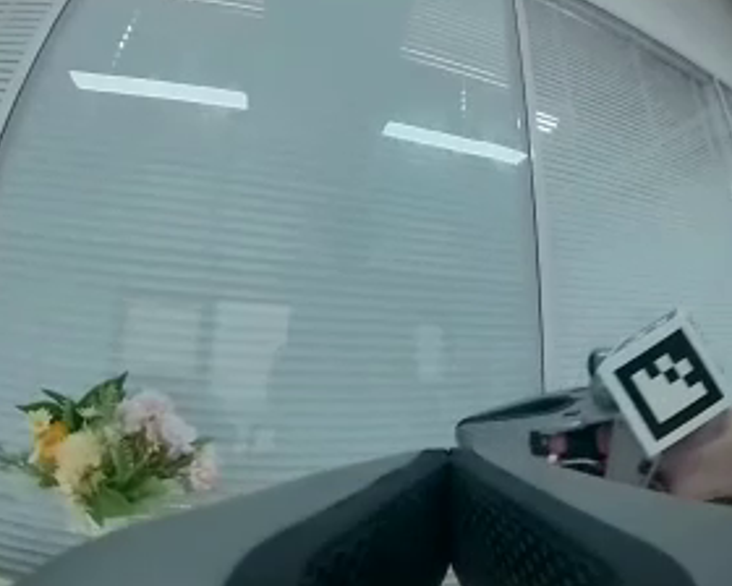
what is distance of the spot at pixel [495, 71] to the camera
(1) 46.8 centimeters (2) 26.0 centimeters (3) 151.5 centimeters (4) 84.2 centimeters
4
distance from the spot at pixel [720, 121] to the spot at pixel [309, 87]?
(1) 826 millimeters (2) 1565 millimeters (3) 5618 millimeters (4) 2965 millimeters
2
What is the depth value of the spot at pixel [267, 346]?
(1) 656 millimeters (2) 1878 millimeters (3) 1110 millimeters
1
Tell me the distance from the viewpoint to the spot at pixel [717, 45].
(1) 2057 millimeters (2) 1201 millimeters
2
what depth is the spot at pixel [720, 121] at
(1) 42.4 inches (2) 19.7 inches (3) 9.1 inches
1
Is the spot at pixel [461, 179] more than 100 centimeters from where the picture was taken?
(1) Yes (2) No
2
